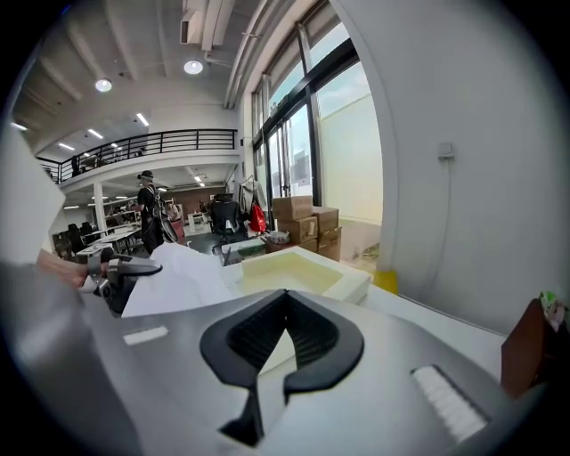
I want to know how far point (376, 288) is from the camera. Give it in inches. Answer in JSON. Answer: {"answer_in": 12.5}
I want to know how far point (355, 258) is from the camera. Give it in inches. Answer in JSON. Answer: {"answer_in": 52.5}
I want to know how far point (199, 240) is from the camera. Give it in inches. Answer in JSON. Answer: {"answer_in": 137.0}
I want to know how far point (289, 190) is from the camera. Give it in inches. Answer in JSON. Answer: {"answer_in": 87.4}
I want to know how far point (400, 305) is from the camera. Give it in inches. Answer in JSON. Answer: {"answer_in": 9.4}
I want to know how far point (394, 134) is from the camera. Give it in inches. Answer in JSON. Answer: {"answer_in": 22.4}
